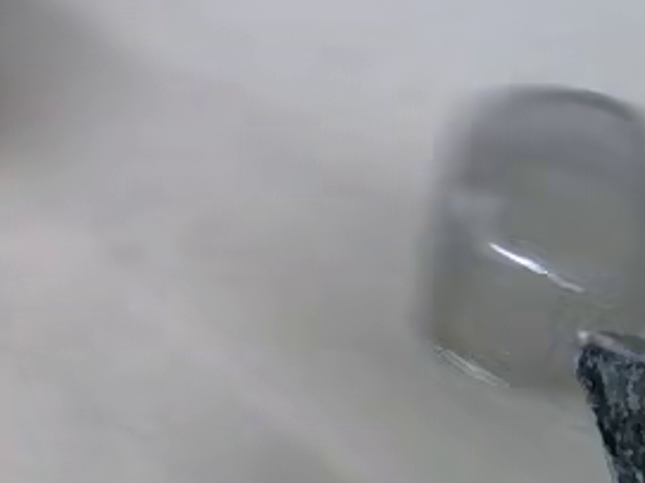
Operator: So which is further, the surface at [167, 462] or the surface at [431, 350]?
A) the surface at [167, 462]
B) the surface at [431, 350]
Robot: B
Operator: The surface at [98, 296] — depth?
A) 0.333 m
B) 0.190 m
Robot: B
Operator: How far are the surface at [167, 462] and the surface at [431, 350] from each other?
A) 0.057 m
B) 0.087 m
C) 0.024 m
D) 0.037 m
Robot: A
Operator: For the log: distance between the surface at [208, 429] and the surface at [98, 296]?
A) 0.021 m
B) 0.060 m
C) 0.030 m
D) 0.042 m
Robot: D
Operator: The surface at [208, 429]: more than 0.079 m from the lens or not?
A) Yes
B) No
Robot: A
